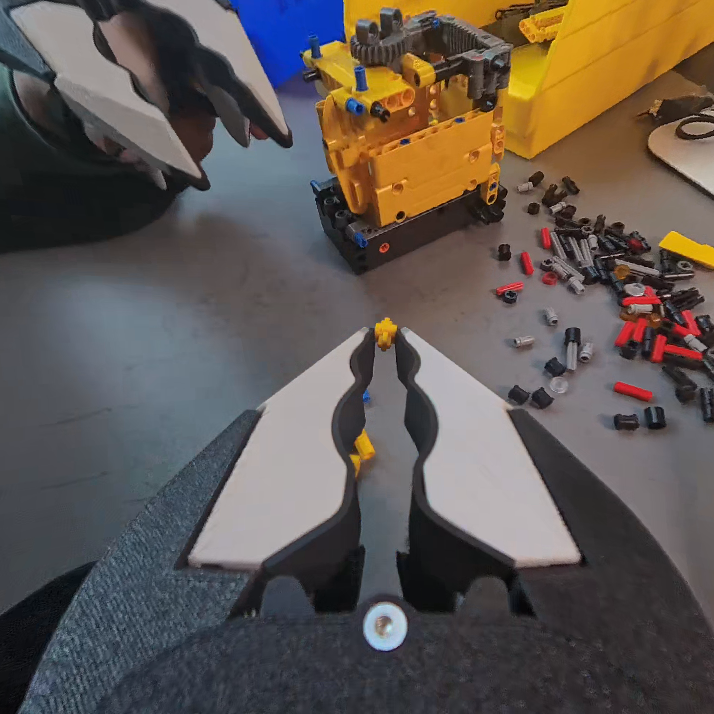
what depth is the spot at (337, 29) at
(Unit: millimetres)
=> The depth is 448 mm.
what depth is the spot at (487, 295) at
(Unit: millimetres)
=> The depth is 226 mm.
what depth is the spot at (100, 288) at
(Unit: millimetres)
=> The depth is 283 mm.
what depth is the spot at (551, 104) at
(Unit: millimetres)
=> The depth is 255 mm.
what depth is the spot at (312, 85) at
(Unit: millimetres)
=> The depth is 410 mm.
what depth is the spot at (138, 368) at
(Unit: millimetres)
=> The depth is 238 mm.
